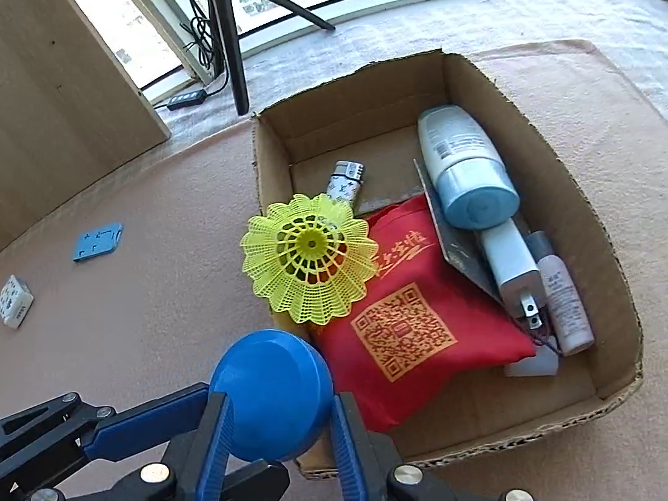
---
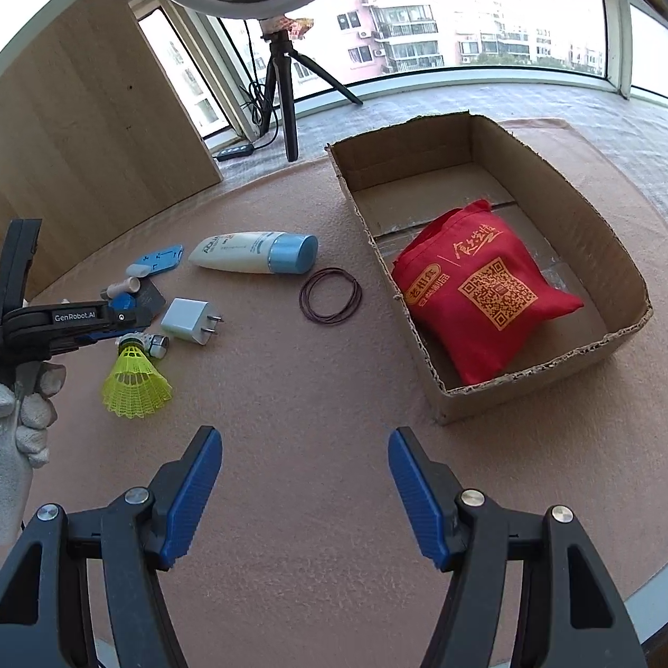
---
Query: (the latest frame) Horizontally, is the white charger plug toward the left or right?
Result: left
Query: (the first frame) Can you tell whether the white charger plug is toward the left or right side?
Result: right
